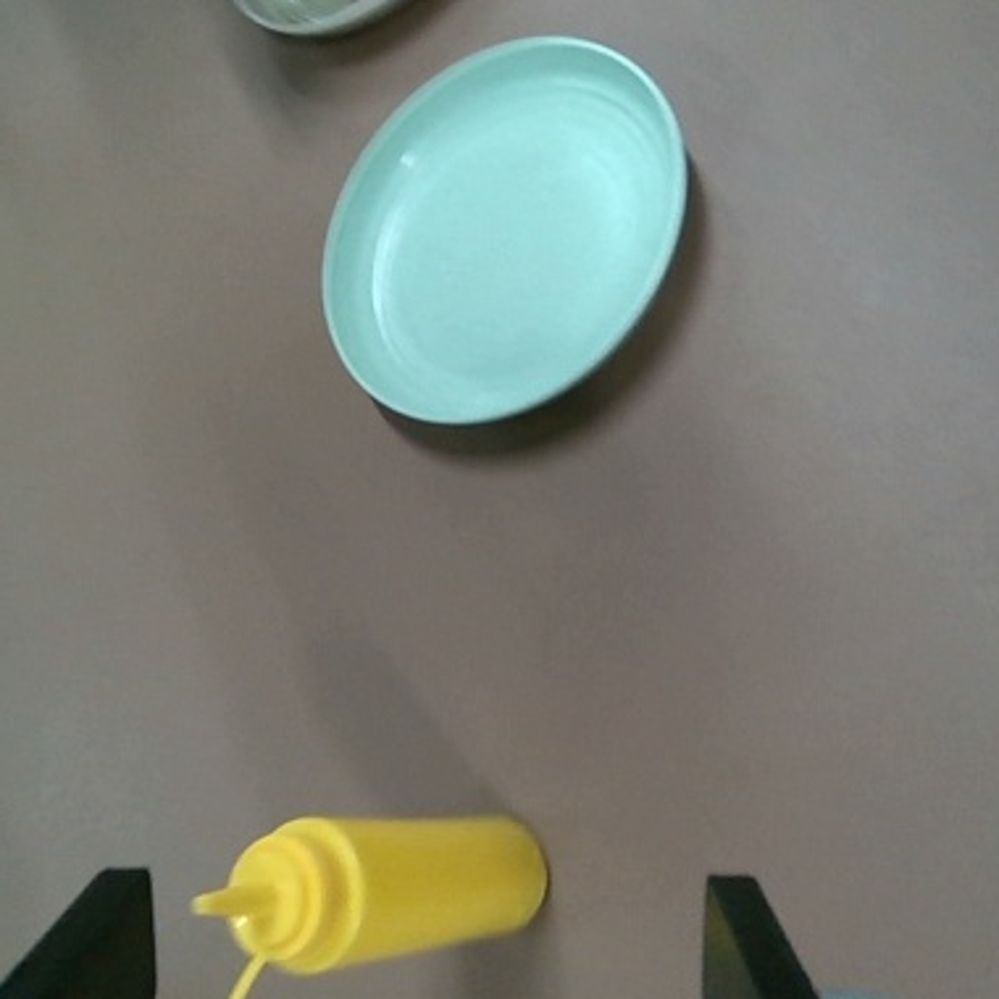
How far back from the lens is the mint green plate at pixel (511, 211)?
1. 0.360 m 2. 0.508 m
2.
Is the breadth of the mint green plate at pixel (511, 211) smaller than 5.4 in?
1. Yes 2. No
2.
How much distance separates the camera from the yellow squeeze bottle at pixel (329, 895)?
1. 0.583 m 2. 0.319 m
2.
